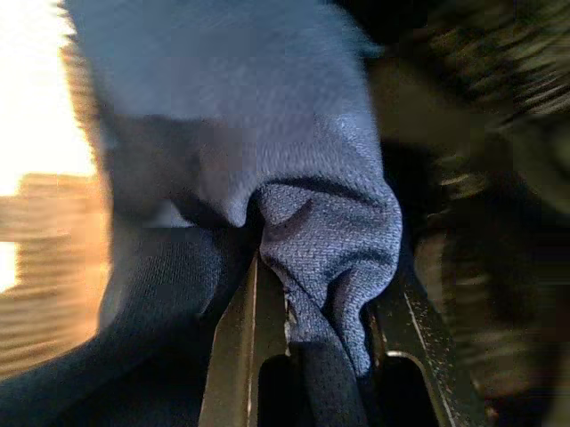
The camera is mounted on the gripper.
Question: For this image, determine the depth of pixel (314, 286). No need to be exact. Tell me briefly.
Answer: The camera is 0.08 meters from pixel (314, 286).

Question: Calculate the distance from pixel (36, 352) to pixel (60, 36). No need to be exact. Tell me briefly.
Answer: Just about 0.14 meters.

Question: Next, the distance between pixel (14, 298) and pixel (37, 256). No need to be exact. Tell me briefly.
Answer: Straight line: 0.02 meters.

Question: Quick one: depth of pixel (38, 205)? No need to be exact. Tell me briefly.
Answer: Roughly 0.15 meters from the viewpoint.

Question: What's the camera depth reading for pixel (37, 178)? No need to be exact. Tell me briefly.
Answer: 0.15 meters from the camera.

